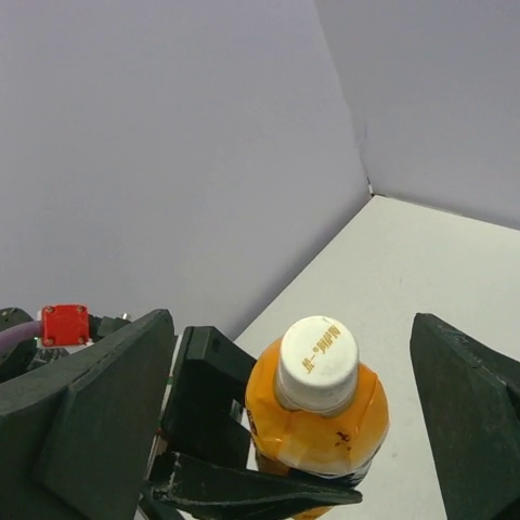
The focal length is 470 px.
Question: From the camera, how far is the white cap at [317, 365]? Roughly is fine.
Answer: ~17 cm

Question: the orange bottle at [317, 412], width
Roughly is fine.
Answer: ~6 cm

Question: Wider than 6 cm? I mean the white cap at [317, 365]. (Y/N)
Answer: N

